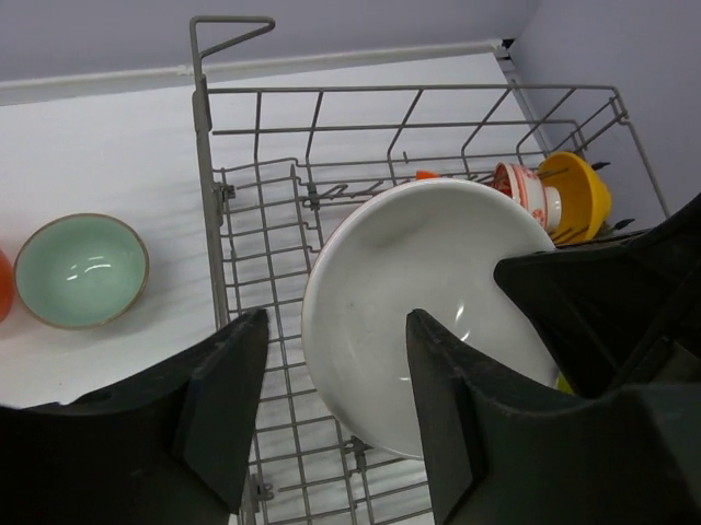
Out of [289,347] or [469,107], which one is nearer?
[289,347]

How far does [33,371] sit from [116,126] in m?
0.300

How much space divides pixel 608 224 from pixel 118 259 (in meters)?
0.584

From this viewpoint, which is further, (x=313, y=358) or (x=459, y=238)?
(x=459, y=238)

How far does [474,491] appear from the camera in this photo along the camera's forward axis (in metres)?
0.087

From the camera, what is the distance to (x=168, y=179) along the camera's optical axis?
1.707 feet

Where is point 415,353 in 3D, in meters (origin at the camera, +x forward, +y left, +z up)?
(0.141, -0.020, -0.028)

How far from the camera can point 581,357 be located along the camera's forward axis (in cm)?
17.0

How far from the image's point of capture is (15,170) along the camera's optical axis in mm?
487

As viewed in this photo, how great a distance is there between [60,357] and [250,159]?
30.6cm

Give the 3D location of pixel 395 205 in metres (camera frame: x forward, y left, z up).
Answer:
(0.175, -0.017, 0.026)

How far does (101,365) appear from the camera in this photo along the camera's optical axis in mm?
443

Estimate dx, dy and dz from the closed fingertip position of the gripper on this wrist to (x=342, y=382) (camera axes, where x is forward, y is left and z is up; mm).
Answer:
(32, -1, -32)

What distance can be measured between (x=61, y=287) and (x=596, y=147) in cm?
67.7

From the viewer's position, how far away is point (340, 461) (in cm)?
44.4

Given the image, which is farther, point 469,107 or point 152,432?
point 469,107

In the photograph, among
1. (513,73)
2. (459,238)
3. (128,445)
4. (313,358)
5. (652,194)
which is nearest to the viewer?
(128,445)

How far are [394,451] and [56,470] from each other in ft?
0.460

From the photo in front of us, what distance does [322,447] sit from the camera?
1.450ft

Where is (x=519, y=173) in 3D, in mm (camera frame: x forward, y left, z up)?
(457, -178, 102)

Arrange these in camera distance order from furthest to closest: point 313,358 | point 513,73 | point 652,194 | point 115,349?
point 513,73 > point 652,194 > point 115,349 > point 313,358

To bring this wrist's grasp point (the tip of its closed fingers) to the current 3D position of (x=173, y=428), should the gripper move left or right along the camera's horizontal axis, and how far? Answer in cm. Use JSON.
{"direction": "left", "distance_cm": 3.0}

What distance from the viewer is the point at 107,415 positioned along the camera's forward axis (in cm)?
6.2

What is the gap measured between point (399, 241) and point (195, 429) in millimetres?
129

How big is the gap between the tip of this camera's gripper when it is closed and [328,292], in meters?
0.026

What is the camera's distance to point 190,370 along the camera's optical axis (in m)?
0.096

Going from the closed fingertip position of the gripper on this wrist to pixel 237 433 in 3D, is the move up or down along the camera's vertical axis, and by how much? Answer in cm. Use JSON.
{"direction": "down", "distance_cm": 2.9}
